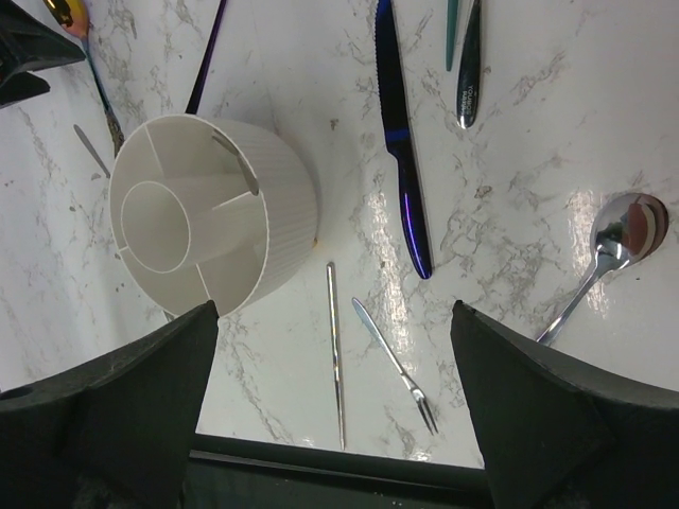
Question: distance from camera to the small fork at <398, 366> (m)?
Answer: 0.355 meters.

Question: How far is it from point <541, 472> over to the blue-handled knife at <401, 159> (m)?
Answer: 0.256 meters.

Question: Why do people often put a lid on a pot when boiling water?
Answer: The lid traps heat, so the water boils faster and uses less energy.

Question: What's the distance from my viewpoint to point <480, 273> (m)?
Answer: 0.311 meters.

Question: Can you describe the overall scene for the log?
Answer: A white, round, divided holder lies tipped on a marble-patterned surface with assorted cutlery spread around it. There's a dark serrated knife, a shiny spoon, a small fork and a thin metal stick, among others. Dark gripper fingers show at the bottom edge.

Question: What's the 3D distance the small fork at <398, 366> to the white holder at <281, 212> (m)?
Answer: 0.172 meters.

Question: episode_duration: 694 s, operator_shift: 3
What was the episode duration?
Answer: The episode duration was 694 s.

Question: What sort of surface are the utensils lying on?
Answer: A white marble-patterned tabletop

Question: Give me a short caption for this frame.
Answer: Scattered cutlery around a white divided holder

